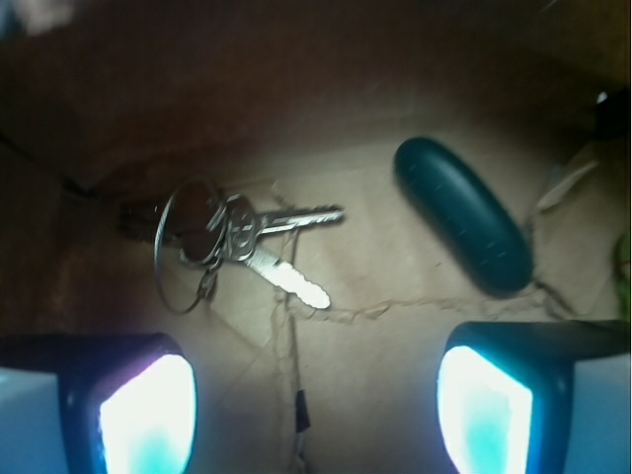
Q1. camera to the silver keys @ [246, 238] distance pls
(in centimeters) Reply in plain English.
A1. The silver keys @ [246, 238] appears at a camera distance of 14.1 cm.

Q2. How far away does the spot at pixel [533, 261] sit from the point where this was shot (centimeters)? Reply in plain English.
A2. Looking through the camera, the spot at pixel [533, 261] is about 12.1 cm away.

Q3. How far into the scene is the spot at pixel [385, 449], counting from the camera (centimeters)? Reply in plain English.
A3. The distance from the camera to the spot at pixel [385, 449] is 11.7 cm.

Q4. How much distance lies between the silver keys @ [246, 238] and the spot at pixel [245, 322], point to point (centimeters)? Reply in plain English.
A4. As the crow flies, the silver keys @ [246, 238] to the spot at pixel [245, 322] is 3.5 cm.

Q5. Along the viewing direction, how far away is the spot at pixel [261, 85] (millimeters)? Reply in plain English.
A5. Seen from the camera, the spot at pixel [261, 85] lies at a depth of 129 mm.

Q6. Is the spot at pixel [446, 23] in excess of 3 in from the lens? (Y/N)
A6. Y.

